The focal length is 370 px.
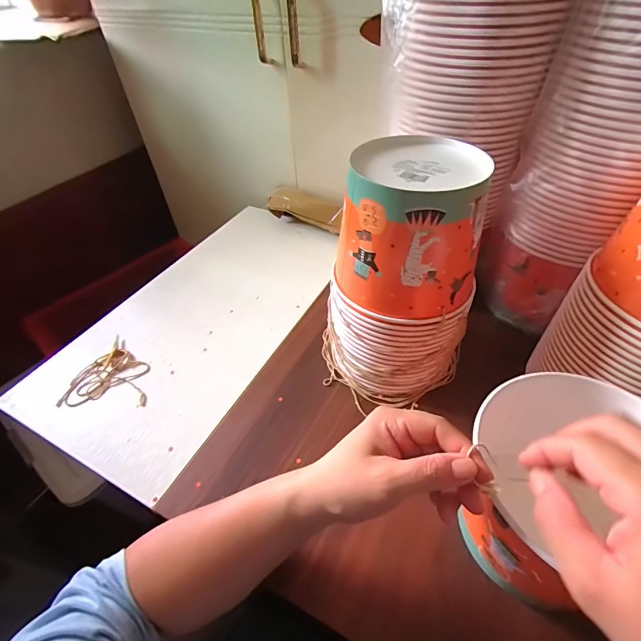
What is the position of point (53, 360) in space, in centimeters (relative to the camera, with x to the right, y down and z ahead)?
(-37.0, 5.6, 50.6)

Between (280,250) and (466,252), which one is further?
(280,250)

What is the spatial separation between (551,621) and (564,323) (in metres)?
0.288

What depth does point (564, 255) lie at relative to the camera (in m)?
0.424

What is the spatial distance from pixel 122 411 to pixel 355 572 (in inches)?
12.75

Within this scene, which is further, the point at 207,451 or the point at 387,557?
the point at 207,451

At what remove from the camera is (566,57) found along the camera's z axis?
33.8 centimetres

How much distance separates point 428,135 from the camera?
0.402 meters

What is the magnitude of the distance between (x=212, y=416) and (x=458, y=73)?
0.462 metres

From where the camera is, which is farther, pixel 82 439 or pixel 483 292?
pixel 483 292

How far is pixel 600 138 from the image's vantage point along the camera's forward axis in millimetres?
344

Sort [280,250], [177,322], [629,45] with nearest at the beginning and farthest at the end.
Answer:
[629,45], [177,322], [280,250]

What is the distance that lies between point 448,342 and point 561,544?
27.1 cm

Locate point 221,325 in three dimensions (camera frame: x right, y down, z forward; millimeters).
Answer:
(-152, 8, 564)

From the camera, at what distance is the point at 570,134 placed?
35.8 centimetres

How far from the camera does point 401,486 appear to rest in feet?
0.739

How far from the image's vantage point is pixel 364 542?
0.346m

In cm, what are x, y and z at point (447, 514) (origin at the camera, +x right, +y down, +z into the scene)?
(8.2, 12.5, 23.6)

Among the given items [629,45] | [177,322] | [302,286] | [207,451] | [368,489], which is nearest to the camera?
[368,489]

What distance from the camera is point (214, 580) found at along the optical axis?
0.287 meters

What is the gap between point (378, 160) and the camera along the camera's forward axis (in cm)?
36.3

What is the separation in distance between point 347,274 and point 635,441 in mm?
272

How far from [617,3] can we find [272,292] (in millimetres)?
505
